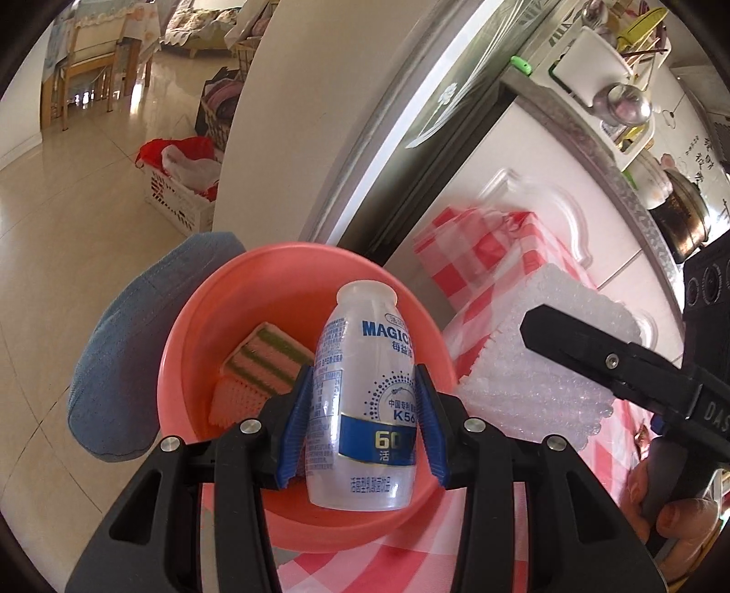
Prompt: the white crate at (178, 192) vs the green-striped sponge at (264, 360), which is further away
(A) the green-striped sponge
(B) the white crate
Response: B

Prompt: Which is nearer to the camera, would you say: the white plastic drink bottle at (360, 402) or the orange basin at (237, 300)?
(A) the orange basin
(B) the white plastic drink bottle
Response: B

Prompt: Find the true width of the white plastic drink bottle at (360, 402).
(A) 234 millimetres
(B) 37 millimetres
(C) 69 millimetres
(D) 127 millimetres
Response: B

